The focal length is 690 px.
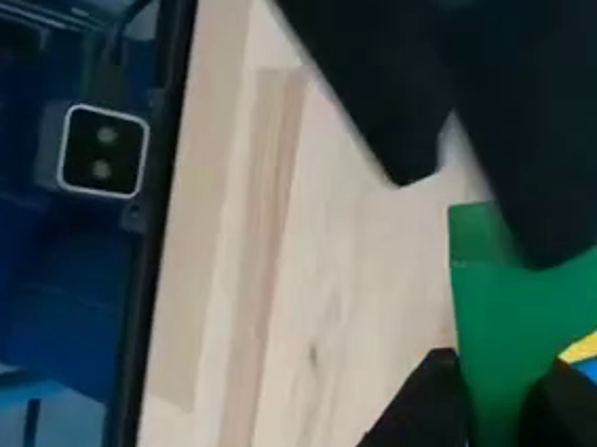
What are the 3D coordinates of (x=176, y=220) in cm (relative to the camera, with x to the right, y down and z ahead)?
(-6.4, -0.1, 38.5)

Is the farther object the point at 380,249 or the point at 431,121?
the point at 380,249

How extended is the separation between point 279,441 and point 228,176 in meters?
0.134

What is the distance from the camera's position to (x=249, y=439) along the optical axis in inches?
12.97

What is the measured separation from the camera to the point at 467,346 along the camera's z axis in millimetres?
84

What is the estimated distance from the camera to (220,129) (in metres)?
0.366

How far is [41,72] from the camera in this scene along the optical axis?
98.2cm

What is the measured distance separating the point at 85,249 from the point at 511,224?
2.850 ft

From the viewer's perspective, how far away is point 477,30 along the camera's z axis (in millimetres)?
60

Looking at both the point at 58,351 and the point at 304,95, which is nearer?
the point at 304,95

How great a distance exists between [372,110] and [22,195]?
2.860 feet

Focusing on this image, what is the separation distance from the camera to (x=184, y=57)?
1.287ft

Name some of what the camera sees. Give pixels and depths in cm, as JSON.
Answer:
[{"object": "green block", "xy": [574, 287], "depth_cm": 7.9}]

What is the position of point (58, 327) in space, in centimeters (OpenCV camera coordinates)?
(-28.3, 12.7, 86.8)

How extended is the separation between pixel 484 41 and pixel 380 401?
0.770ft

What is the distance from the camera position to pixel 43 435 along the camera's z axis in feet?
6.681

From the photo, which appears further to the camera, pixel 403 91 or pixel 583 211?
pixel 403 91

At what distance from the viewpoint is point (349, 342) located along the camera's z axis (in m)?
0.291
